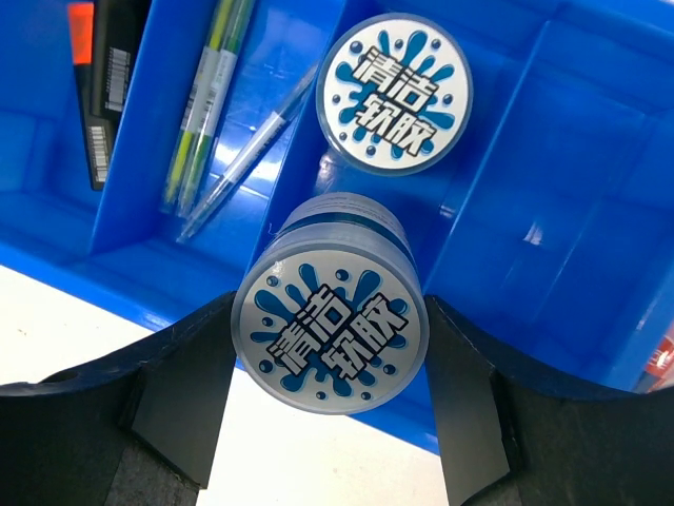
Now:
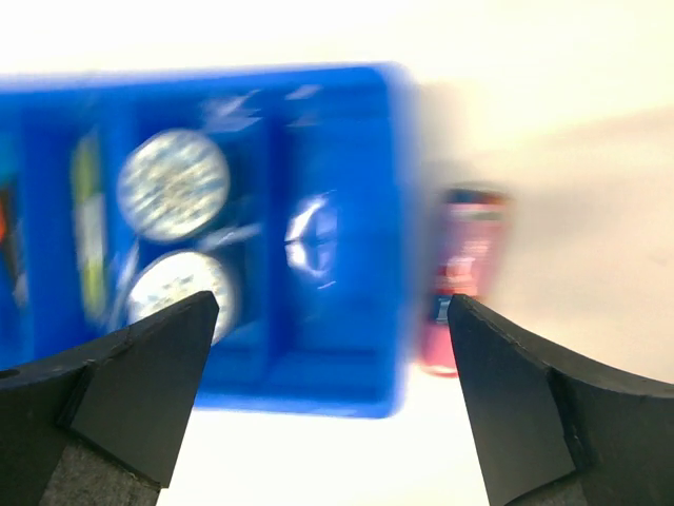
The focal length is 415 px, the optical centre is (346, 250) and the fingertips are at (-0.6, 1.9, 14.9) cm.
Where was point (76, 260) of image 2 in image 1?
[183, 119]
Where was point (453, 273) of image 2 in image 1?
[666, 348]
